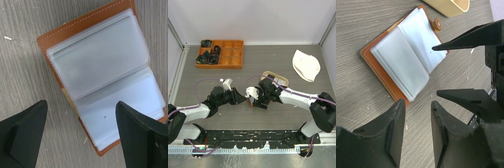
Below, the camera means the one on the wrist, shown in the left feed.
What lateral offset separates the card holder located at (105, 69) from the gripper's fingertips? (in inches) right by 1.0 in
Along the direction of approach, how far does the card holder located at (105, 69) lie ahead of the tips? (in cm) about 3.4 cm
